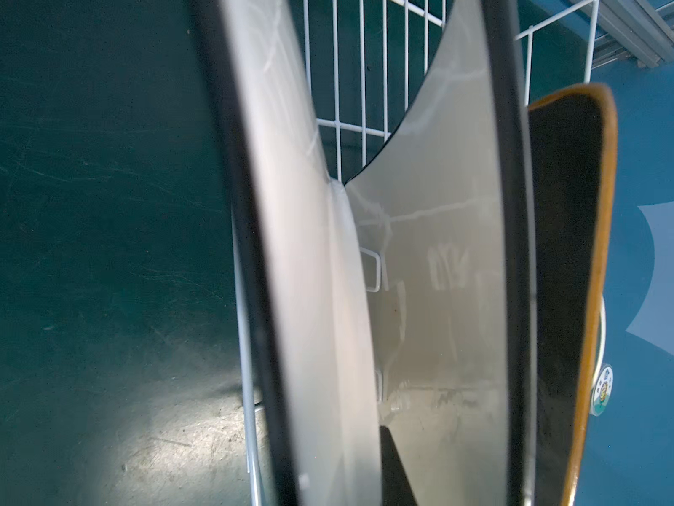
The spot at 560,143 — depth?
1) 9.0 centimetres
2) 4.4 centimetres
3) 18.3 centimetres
1
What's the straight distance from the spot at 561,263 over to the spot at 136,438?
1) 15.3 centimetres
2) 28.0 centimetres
2
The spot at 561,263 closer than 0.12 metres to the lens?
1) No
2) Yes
2
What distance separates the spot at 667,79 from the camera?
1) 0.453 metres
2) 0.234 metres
1
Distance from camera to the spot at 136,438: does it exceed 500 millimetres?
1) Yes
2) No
2
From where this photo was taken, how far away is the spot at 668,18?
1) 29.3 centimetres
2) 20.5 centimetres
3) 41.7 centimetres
3
